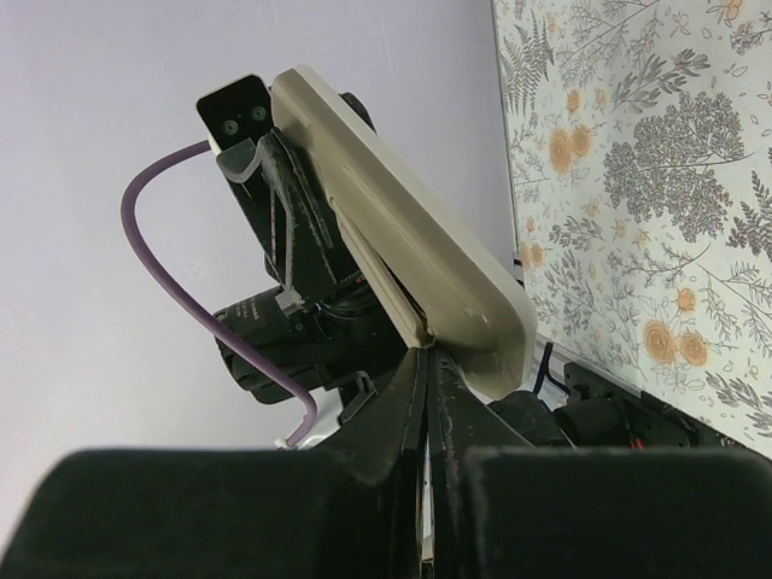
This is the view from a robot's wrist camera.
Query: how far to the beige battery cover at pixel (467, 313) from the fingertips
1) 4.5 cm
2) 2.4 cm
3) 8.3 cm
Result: 2)
